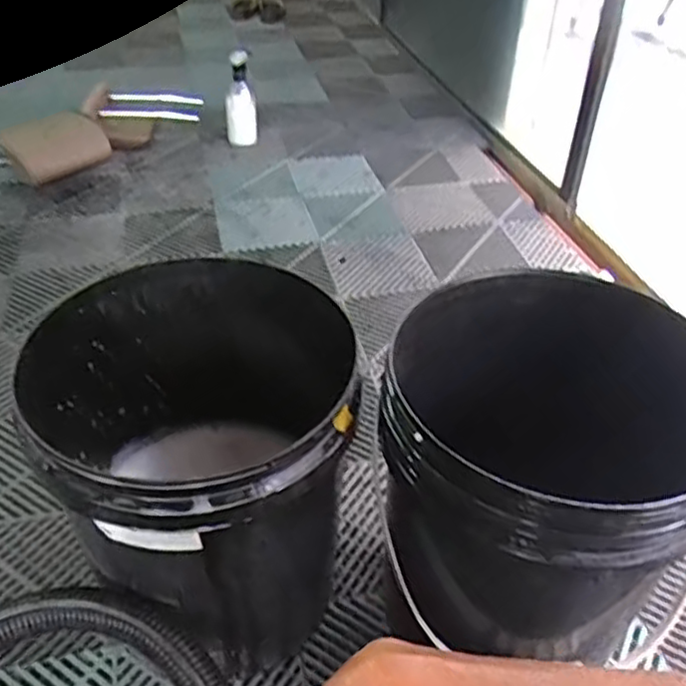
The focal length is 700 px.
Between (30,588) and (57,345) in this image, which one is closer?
(57,345)

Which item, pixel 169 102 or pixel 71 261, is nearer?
pixel 71 261

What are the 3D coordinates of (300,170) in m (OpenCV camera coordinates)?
(-0.101, -0.412, 1.658)

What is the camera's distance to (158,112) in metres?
1.770

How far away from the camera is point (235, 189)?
156.2cm

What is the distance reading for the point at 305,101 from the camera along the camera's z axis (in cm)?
204.8

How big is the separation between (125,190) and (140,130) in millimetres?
291

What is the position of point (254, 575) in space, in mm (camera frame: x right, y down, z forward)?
(-79, 209, 626)

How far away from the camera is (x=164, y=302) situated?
0.752 meters

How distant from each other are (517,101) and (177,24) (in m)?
1.505

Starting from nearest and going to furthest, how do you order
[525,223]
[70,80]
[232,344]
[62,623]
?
[62,623], [232,344], [525,223], [70,80]

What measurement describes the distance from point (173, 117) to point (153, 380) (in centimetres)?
117.2

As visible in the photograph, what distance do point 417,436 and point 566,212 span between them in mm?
1157

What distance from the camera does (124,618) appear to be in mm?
612

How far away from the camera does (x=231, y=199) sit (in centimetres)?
153.4

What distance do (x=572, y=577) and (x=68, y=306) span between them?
0.516 meters

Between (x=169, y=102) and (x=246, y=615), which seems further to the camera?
(x=169, y=102)

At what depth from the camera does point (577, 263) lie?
1387 millimetres

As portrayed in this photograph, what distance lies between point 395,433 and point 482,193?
1156 mm

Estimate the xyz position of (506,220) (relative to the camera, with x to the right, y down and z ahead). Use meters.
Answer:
(0.351, -0.263, 1.497)

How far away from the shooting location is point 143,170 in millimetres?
1653

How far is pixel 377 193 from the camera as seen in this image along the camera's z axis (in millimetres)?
1577

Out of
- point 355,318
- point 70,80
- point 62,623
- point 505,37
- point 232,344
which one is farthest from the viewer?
point 70,80
